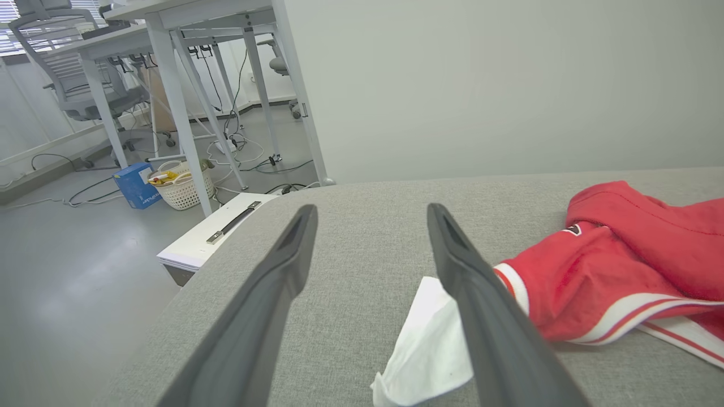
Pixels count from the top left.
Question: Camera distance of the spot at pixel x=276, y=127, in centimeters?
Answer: That's 233.0cm.

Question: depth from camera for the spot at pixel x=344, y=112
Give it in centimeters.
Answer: Looks like 66.7cm.

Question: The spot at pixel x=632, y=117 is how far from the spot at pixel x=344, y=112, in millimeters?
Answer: Just about 594mm.

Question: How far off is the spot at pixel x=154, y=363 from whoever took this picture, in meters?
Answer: Depth: 0.253m.

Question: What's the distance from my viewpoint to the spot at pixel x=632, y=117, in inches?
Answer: The camera is 20.6in from the spot at pixel x=632, y=117.

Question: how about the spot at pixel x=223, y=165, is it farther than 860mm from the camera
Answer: Yes

